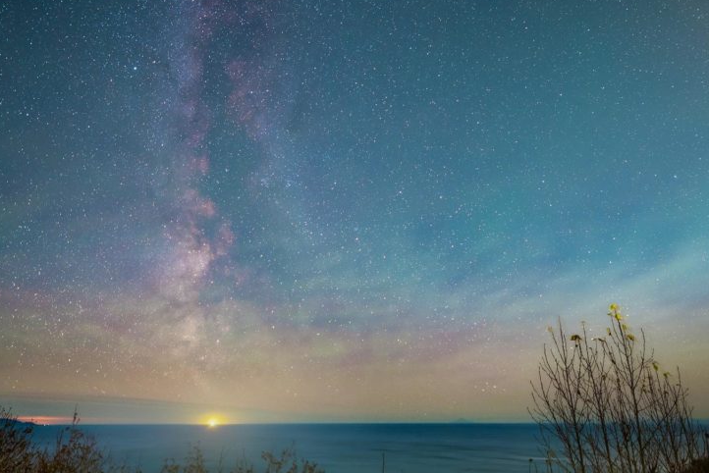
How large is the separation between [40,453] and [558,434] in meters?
7.80

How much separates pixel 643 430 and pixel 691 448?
0.68 meters

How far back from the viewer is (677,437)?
579 centimetres

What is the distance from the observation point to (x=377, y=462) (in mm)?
78489

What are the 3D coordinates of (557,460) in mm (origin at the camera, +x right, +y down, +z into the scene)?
(2868, 3157, 5761)

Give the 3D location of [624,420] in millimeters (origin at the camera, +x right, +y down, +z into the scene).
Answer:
(4031, 2757, 6025)

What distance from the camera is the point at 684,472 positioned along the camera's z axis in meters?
5.87

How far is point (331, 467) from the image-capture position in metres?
71.5

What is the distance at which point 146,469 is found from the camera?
54.6 meters

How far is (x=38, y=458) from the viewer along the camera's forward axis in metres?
6.73

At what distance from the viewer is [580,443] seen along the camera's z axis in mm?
6304

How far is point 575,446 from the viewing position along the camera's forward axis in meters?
6.46

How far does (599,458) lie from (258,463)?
70968 millimetres

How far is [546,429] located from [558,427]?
0.59ft

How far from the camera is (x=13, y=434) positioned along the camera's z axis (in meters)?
6.61

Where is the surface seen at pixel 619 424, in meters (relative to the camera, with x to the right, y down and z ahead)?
(4.01, 2.85, 6.10)

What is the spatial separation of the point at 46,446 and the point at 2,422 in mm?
697
